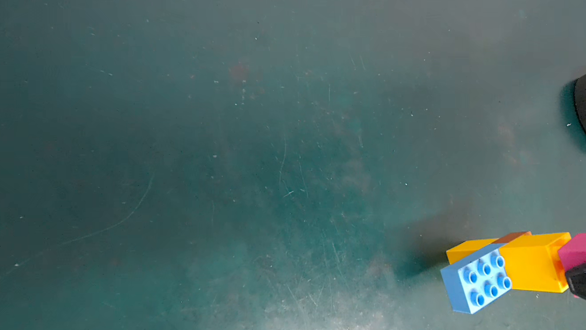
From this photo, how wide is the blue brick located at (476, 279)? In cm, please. approximately 4.8cm
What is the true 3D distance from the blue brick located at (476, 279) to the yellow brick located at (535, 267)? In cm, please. approximately 4.1cm
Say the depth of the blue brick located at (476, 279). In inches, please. approximately 8.5in
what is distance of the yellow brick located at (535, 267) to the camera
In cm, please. approximately 21.2cm
